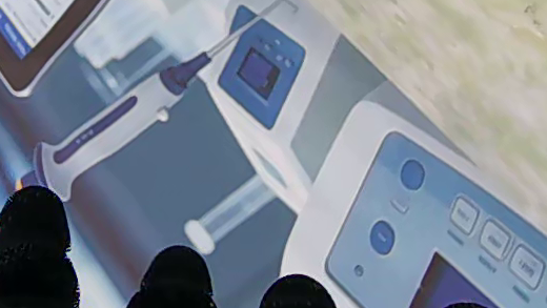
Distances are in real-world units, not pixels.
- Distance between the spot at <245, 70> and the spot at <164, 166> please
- 0.153 meters
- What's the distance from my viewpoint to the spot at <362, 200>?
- 0.649 meters
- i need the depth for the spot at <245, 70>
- 0.708 meters
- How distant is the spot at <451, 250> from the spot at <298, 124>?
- 0.199 meters
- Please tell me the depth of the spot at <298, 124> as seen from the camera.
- 0.675 meters
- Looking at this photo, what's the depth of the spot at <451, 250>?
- 0.634 meters
